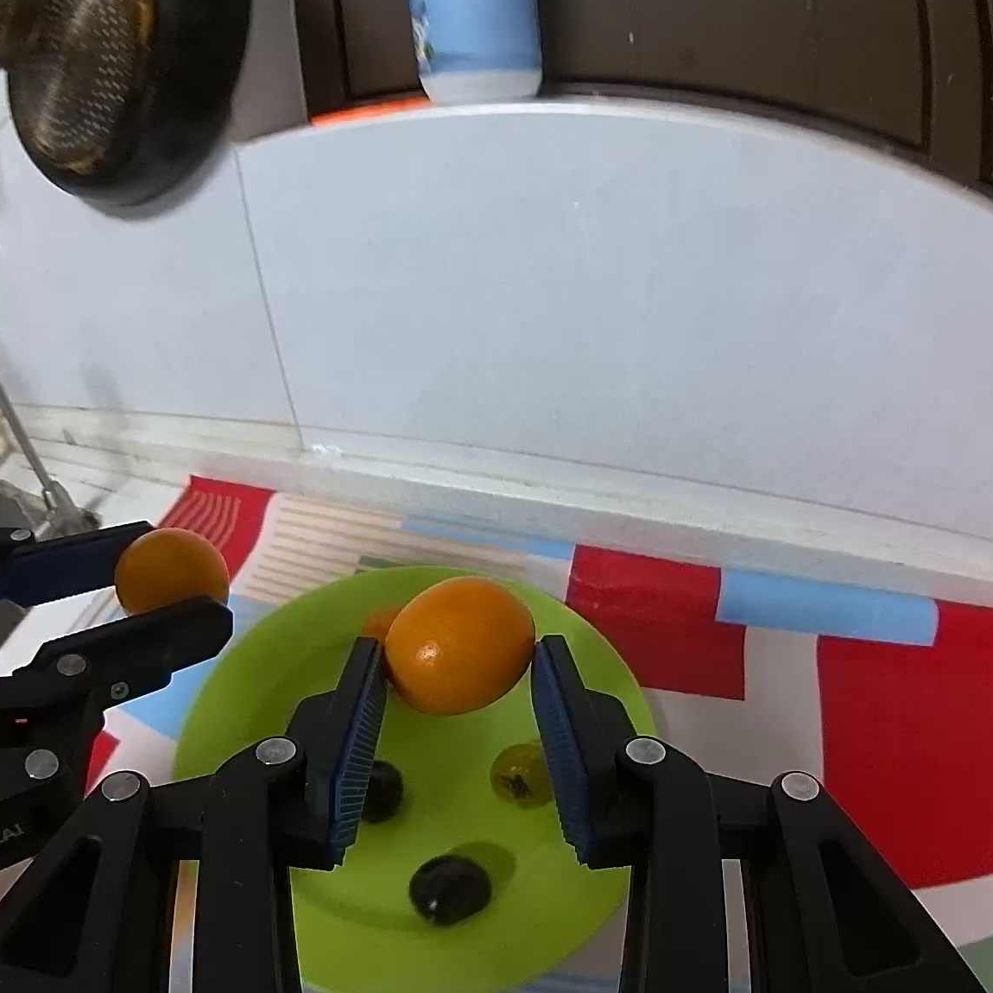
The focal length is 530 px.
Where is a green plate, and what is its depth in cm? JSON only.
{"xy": [366, 948], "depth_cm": 14.9}
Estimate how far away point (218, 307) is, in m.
0.29
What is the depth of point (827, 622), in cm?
24.4
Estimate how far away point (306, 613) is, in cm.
27.1
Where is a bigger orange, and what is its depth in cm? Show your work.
Pixel: (458, 648)
Edge pixels: (397, 688), (522, 602)
Apparent size = sqrt((522 - 397)**2 + (688 - 602)**2) = 152 px
True size ~ 3.3 cm
Depth = focal length * true size / apparent size = 530 * 3.3 / 152 = 11.5 cm
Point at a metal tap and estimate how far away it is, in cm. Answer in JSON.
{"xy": [64, 515], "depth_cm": 35.7}
